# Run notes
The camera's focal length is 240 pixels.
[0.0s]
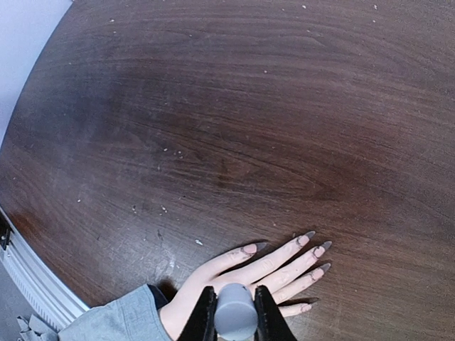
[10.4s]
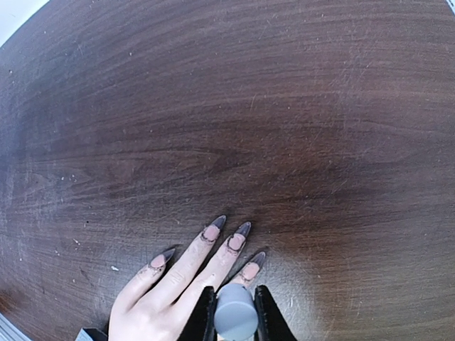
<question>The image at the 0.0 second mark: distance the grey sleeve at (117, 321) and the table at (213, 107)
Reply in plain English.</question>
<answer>That's roughly 29.6 centimeters.</answer>
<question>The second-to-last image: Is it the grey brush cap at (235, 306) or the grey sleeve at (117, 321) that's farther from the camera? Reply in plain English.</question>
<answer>Probably the grey sleeve.</answer>
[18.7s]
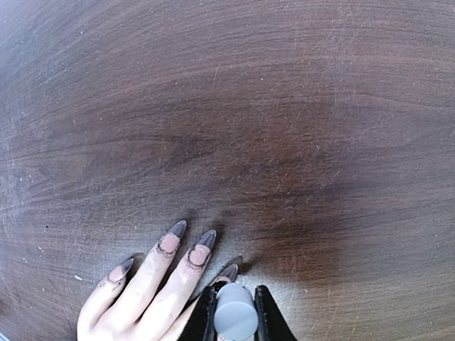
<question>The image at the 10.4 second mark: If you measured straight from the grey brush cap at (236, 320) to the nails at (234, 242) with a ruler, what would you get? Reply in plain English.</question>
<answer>That's roughly 8.5 centimeters.</answer>
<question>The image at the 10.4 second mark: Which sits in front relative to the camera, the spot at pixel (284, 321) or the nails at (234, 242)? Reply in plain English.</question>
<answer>Pretty sure it's the spot at pixel (284, 321).</answer>
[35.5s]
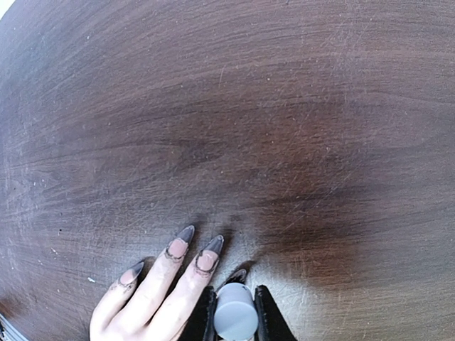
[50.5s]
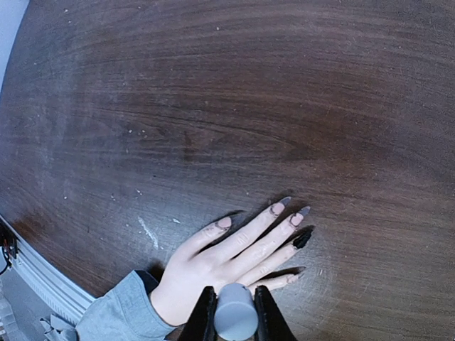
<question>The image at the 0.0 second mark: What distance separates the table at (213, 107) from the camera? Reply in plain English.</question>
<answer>It's 29.7 centimeters away.</answer>
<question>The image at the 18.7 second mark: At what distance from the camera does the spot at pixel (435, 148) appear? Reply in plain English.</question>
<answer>About 10.8 centimeters.</answer>
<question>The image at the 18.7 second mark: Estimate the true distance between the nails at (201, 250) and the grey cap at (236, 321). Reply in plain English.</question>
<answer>roughly 5.8 centimeters</answer>
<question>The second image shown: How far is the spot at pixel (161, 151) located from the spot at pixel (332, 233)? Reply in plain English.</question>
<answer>I get 15.0 centimeters.</answer>
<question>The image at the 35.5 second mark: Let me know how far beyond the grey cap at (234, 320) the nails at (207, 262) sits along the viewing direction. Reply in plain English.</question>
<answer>Estimated 5.1 centimeters.</answer>
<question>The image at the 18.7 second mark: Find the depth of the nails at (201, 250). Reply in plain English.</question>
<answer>12.0 centimeters from the camera.</answer>
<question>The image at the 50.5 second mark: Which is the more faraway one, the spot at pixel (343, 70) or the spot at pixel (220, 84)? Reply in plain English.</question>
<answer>My answer is the spot at pixel (220, 84).</answer>
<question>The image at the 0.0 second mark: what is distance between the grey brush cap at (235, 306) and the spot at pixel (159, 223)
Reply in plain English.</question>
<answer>~23.4 centimeters</answer>
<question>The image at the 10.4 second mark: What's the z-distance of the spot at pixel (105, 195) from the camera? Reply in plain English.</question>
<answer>Close to 21.2 centimeters.</answer>
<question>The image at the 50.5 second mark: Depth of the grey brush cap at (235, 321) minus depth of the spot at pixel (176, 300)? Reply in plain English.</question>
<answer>Depth difference is -15.4 centimeters.</answer>
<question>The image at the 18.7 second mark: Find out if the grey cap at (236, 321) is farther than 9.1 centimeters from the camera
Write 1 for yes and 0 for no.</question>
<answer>0</answer>
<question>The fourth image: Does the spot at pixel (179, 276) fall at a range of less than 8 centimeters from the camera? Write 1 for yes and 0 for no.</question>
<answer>0</answer>
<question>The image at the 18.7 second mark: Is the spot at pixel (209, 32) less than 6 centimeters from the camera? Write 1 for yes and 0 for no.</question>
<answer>0</answer>
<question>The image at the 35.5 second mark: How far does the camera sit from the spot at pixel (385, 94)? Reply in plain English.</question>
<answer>Around 10.8 centimeters.</answer>
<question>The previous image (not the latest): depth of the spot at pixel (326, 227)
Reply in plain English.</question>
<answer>Looks like 11.8 centimeters.</answer>
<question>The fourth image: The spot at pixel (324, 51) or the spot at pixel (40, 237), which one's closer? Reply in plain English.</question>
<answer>That's the spot at pixel (324, 51).</answer>
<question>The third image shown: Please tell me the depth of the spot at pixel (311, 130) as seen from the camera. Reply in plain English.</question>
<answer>That's 12.6 centimeters.</answer>
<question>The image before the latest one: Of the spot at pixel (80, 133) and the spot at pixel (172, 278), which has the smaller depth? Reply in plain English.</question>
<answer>The spot at pixel (172, 278) is closer to the camera.</answer>
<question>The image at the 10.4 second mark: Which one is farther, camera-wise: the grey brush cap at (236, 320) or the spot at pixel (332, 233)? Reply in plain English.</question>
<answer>I'd go with the spot at pixel (332, 233).</answer>
